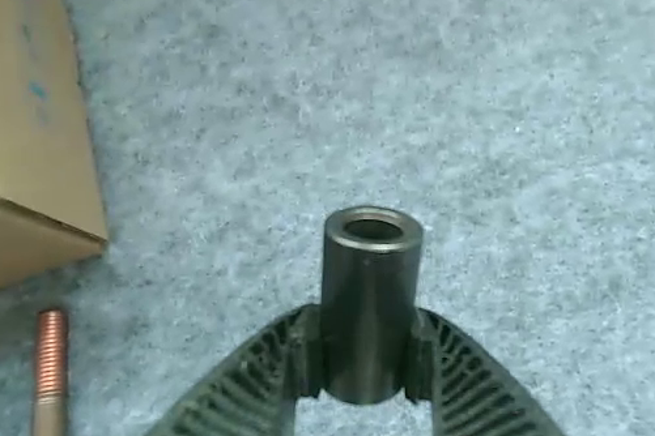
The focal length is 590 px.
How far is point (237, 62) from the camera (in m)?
0.218
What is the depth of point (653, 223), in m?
0.184
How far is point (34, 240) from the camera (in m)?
0.177
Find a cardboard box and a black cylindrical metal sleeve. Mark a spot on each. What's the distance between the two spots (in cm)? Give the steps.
Cardboard box: pixel (34, 204), depth ≈ 16.5 cm
Black cylindrical metal sleeve: pixel (371, 243), depth ≈ 10.5 cm
Offset in the image plane ≈ 9.7 cm
Depth offset = 16.5 − 10.5 = 6.0 cm
Distance = √(offset in the image plane² + depth offset²) = √(9.7² + 6.0²) = 11.4 cm
